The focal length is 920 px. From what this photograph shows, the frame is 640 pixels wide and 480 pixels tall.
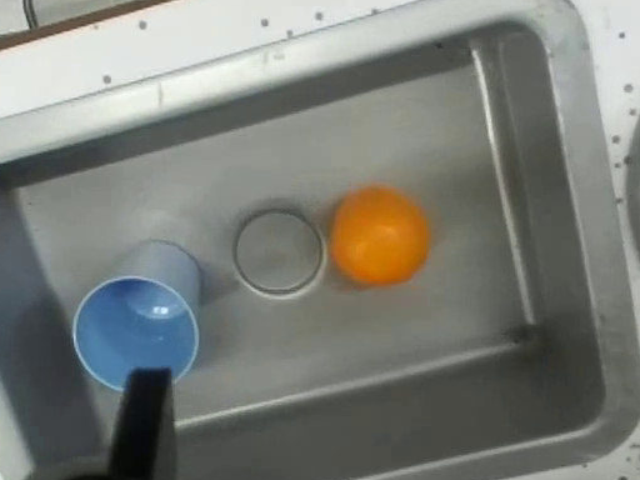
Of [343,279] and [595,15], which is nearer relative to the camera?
[595,15]

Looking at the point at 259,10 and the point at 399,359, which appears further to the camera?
the point at 399,359

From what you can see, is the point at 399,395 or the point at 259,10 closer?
the point at 259,10

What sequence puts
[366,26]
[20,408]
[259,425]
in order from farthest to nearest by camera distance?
[259,425], [20,408], [366,26]

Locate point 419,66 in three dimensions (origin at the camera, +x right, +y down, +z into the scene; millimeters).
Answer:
(40, -70, 382)

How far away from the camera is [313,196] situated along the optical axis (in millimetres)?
400

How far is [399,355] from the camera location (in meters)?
0.416

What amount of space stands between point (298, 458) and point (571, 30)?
0.201 meters

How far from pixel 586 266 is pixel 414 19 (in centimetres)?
10.9

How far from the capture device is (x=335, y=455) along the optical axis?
38.4 centimetres

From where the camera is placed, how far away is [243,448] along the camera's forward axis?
1.325 feet

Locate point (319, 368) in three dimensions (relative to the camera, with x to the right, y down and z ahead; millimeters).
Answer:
(-1, 59, 419)

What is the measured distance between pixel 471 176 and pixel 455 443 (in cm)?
11.2

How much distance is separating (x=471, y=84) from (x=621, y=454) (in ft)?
0.524

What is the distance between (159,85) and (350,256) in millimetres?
105

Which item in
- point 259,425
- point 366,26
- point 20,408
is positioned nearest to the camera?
point 366,26

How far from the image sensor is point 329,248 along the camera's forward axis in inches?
15.96

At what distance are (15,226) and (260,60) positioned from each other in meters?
0.146

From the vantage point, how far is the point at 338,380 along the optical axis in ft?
1.376

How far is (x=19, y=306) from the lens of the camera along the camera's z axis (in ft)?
1.241

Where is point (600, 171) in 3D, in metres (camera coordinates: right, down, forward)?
(0.097, -0.023, 0.327)

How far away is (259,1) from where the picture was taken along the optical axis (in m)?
0.310

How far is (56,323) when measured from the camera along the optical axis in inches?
16.00
